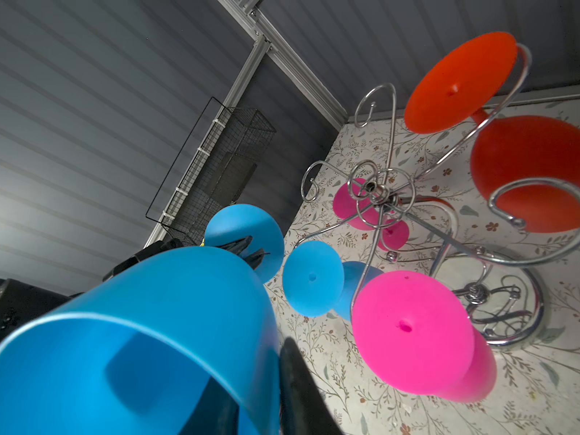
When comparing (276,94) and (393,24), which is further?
(276,94)

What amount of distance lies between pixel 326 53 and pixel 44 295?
76.5 centimetres

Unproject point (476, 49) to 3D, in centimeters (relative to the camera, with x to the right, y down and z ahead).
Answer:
(13.9, -11.8, 20.0)

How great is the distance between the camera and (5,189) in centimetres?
47.5

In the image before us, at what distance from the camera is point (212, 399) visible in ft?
0.206

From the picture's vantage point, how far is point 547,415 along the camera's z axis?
13.52 inches

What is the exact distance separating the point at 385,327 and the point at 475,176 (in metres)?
0.178

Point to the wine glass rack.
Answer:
(383, 195)

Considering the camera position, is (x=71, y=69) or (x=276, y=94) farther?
(x=276, y=94)

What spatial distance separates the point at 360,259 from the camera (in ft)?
2.021

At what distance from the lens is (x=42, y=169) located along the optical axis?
50.3 cm

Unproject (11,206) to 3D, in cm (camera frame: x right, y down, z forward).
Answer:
(-63.9, -2.3, 48.7)

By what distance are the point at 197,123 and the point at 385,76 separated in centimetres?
52.3

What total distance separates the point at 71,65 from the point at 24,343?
69.9 centimetres

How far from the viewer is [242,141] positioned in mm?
721

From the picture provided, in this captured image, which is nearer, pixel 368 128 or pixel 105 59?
pixel 105 59

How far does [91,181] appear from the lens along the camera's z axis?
560 mm

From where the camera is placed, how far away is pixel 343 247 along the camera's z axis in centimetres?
66.6
